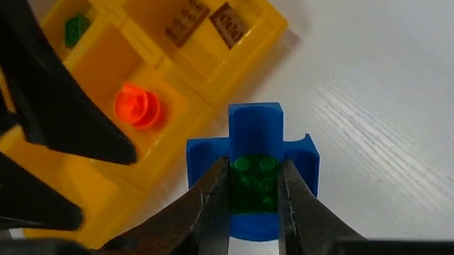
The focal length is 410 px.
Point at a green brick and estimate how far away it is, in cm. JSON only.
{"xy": [255, 172], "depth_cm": 13.0}
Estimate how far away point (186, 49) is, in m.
0.516
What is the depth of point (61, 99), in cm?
21.9
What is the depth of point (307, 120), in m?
0.421
